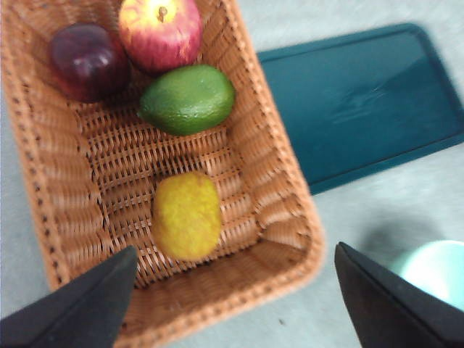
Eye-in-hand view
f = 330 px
Input: How far would I have to move to get from the dark purple fruit at (86, 61) to the yellowish fruit at (187, 217) in a straight line?
(A) 269 mm (B) 140 mm (C) 988 mm (D) 515 mm
Output: B
Input: How far would I have to move to get from the green avocado at (188, 99) to the brown wicker basket at (279, 181) in a straight line?
(A) 23 mm (B) 11 mm (C) 48 mm (D) 101 mm
Output: D
Input: How wide does the green avocado measure?
(A) 55 mm (B) 38 mm
Output: A
Input: how wide would u say the yellowish fruit is
(A) 33 mm (B) 53 mm (C) 20 mm
Output: B
Input: I'm curious how wide the dark purple fruit is.
(A) 55 mm (B) 29 mm
Output: A
